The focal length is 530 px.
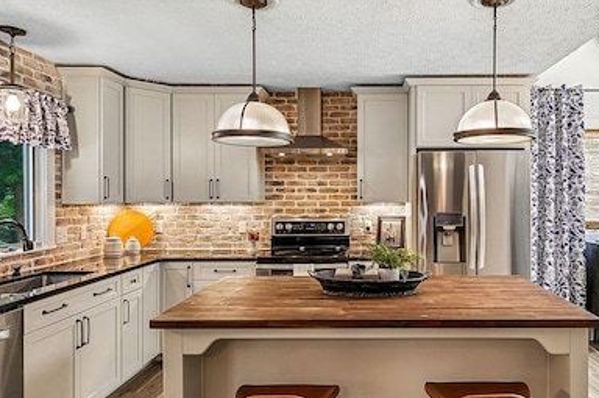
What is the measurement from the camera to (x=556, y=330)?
2.13 metres

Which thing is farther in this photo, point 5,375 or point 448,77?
point 448,77

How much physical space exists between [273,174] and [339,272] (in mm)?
2682

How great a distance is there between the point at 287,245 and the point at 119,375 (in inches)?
74.7

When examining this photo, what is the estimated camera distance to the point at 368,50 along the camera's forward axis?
3.83 meters

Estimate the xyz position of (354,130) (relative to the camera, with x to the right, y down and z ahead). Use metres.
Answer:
(0.57, -0.69, 5.34)

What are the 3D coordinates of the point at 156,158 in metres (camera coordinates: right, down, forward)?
(-1.29, -0.38, 5.09)

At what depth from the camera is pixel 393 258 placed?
2.69 m

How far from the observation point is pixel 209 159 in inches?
203

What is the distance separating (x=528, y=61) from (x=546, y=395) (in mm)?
2612

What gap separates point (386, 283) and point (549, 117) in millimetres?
3272

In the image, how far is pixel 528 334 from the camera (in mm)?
2130

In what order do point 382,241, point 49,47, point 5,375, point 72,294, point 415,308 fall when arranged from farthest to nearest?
point 382,241 → point 49,47 → point 72,294 → point 5,375 → point 415,308

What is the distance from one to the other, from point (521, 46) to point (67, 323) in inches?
136

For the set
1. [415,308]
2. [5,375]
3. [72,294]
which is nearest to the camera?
[415,308]

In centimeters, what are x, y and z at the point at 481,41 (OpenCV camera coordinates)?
(124, -107, 350)

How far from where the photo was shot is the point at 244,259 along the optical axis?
478 cm

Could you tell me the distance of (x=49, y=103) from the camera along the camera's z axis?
13.6 feet

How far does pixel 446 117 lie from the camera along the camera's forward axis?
452cm

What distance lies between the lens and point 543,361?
7.95ft

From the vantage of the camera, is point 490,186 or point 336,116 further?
point 336,116

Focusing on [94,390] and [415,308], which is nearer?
[415,308]

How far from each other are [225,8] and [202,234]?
285cm
